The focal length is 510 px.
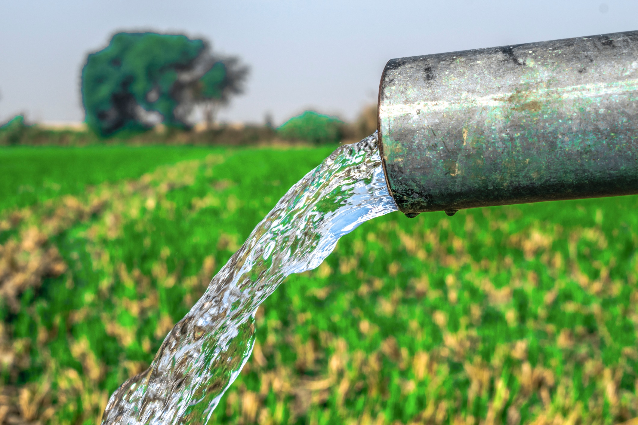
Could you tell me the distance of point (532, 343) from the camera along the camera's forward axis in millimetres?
2543

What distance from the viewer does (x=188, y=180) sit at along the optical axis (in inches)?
375

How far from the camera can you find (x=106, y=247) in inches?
170

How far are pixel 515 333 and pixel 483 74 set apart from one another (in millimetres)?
2324

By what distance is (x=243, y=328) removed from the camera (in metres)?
1.37

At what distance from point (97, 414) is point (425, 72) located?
2.01 metres

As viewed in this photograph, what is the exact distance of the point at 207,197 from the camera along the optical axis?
7.03 m

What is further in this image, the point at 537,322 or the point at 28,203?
the point at 28,203

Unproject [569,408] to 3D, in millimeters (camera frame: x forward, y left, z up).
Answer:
(2076, -1023, -799)

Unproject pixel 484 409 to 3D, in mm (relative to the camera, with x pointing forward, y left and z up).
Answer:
(2078, -678, -805)

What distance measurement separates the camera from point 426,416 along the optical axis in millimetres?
2018

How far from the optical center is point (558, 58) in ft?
2.25

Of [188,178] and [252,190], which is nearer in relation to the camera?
[252,190]

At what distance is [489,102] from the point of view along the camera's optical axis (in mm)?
692

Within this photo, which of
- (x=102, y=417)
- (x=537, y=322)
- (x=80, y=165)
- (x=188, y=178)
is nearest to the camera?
(x=102, y=417)

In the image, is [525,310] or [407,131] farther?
[525,310]

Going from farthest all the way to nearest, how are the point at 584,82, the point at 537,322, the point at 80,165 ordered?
the point at 80,165 > the point at 537,322 > the point at 584,82

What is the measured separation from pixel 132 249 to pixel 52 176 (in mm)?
7762

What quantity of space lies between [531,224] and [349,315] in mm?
2655

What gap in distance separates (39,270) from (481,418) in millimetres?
3179

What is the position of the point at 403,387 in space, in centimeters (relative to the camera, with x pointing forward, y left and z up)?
(223, -37, -77)

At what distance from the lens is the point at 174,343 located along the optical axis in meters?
1.26

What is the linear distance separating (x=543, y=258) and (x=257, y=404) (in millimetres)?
2719
